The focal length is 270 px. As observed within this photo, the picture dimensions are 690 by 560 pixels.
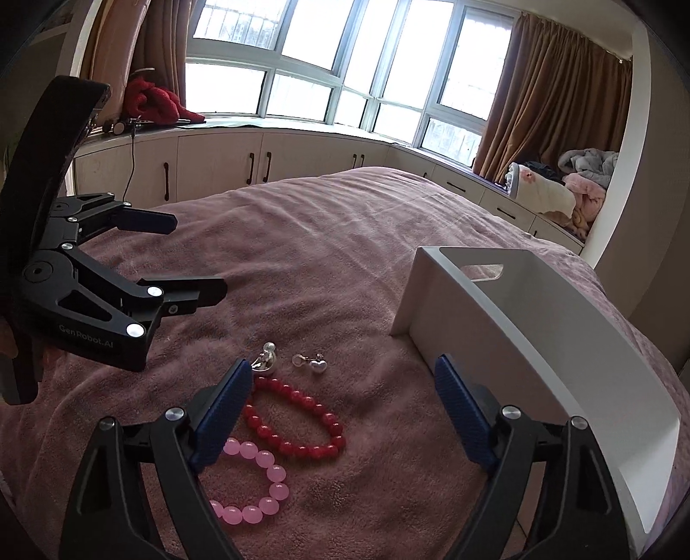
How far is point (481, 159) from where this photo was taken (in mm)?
1682

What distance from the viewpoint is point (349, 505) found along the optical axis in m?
0.123

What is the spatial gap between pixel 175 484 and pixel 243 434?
12.6 cm

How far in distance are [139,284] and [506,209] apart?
1.702 m

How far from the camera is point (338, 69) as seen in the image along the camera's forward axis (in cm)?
158.1

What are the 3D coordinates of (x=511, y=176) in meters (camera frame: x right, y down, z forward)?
(1.051, -0.694, 1.329)

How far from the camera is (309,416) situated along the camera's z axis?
6.72 inches

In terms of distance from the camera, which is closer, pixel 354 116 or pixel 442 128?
pixel 442 128

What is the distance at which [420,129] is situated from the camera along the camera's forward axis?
6.410 feet

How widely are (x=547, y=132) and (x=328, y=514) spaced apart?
2243mm

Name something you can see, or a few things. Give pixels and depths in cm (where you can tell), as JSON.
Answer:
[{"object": "bed blanket", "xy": [346, 241], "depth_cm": 35.4}, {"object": "red bead bracelet", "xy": [296, 415]}, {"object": "storage box", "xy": [538, 326], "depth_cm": 25.0}]

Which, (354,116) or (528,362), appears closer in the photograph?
(528,362)

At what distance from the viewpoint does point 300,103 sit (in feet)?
5.246

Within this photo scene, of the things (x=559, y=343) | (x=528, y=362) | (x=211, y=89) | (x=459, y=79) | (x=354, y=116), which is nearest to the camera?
(x=528, y=362)

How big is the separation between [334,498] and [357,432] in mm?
52

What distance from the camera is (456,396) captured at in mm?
86

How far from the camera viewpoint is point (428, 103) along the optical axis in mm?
1804

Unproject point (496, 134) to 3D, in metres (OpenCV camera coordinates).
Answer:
(1.133, -1.135, 1.499)
